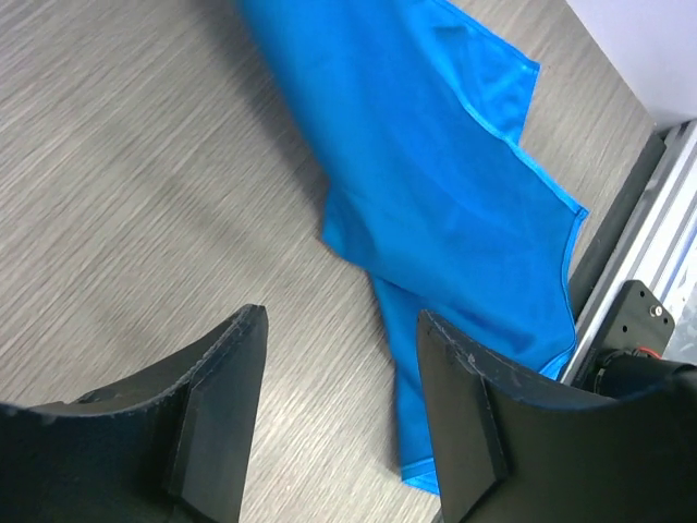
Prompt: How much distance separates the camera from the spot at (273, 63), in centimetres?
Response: About 25.2 centimetres.

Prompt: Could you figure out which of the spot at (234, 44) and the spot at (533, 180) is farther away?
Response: The spot at (533, 180).

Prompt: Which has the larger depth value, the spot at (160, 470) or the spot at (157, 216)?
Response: The spot at (157, 216).

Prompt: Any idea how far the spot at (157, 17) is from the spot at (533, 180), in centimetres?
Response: About 27.6 centimetres.

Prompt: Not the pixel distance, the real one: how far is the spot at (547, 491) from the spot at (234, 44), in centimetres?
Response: About 29.2 centimetres.

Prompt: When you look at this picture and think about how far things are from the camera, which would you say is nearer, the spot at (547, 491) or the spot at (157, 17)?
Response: The spot at (547, 491).

